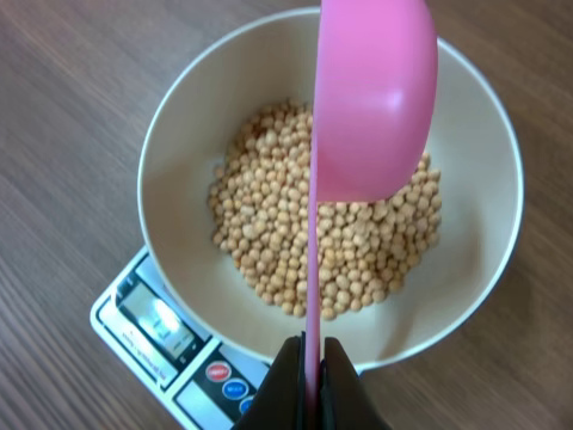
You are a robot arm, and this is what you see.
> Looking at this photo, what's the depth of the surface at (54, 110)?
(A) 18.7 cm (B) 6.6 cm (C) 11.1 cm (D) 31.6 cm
(D)
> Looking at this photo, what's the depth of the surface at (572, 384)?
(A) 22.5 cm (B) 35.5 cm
(A)
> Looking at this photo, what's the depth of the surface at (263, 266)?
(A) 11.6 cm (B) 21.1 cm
(B)
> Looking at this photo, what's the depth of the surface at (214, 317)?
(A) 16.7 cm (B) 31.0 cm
(A)
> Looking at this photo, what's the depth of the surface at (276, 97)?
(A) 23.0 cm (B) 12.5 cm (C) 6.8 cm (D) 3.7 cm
(A)
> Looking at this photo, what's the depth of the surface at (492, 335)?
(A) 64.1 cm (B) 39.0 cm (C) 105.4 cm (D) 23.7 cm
(D)
